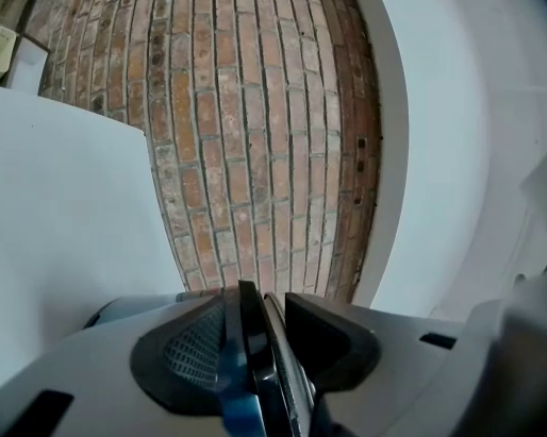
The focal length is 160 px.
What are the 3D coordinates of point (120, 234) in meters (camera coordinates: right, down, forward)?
(-0.239, 0.027, 0.189)

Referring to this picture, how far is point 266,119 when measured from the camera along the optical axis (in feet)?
1.20

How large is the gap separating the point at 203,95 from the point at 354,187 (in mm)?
515

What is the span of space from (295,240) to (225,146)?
0.34 meters

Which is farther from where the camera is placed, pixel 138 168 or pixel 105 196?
pixel 138 168

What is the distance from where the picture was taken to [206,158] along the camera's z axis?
1.152 ft

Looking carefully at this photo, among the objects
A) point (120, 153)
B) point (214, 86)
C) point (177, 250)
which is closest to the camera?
point (120, 153)

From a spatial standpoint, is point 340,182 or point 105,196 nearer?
point 105,196

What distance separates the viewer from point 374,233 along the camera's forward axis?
1.747 ft

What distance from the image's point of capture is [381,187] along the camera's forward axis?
481 millimetres

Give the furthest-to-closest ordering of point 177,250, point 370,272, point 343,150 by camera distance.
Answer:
point 370,272 → point 343,150 → point 177,250

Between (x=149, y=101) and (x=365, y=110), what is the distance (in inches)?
24.40

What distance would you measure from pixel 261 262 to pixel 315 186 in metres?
0.28

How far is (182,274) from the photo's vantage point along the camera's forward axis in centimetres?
42.6

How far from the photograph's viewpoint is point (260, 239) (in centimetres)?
46.5

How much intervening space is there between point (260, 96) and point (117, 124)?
1.048ft

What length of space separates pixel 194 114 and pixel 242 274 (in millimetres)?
469

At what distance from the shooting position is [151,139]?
293 millimetres

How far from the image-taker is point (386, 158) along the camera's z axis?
43.9cm

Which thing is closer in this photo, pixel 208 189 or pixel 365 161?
pixel 208 189

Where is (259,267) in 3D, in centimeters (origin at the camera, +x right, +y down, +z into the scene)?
(-4.4, 15.6, 49.7)

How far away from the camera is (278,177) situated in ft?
1.38

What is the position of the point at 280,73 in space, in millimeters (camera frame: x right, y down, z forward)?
(27, -375, 334)
